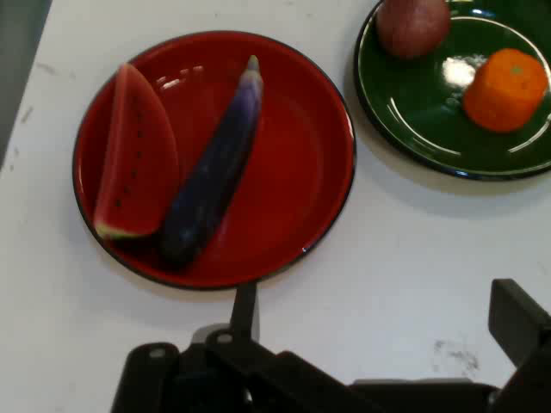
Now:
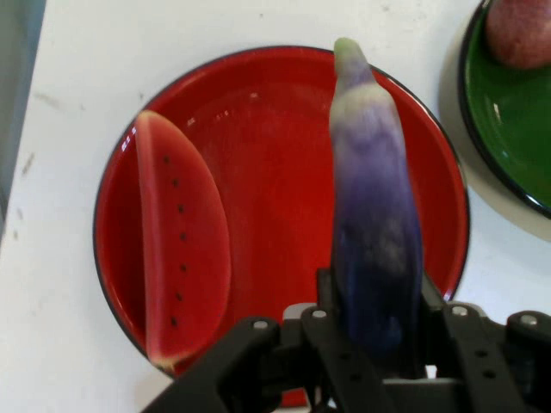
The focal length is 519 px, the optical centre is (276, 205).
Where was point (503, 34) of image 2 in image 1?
[384, 29]
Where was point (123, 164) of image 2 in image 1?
[100, 111]
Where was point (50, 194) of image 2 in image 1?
[42, 137]
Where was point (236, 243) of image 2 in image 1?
[183, 176]
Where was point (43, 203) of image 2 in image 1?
[36, 144]
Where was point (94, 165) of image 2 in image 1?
[78, 118]
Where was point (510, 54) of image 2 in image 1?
[391, 44]
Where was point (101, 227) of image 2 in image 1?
[78, 154]
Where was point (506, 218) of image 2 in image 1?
[388, 165]
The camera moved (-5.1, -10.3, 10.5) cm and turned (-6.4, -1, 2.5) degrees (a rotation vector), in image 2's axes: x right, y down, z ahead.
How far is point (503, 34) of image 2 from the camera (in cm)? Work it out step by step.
In image 1: (384, 29)
Lens distortion: small
With the camera's turn undone = (384, 29) rotated by (6.4, 1, -2.5) degrees = (389, -44)
Disparity in x = 389 - 503 = -114 px
Pixels from centre = 389 - 276 = 113 px
Depth = (focal length · move right - pixels from centre · move ahead) / disparity = (519 · (-5.1) - 113 · 10.5) / (-114) = (-2646.9 - 1186.5) / (-114) = -3833.4 / (-114) = 33.6 cm
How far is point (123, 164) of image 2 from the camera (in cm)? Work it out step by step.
In image 1: (100, 111)
Lens distortion: small
With the camera's turn undone = (100, 111) rotated by (6.4, 1, -2.5) degrees = (100, 58)
Disparity in y = 58 - 164 = -106 px
Pixels from centre = 58 - 205 = -147 px
Depth = (focal length · move down - pixels from centre · move ahead) / disparity = (519 · (-10.3) - (-147) · 10.5) / (-106) = (-5345.7 - (-1543.5)) / (-106) = -3802.2 / (-106) = 35.9 cm
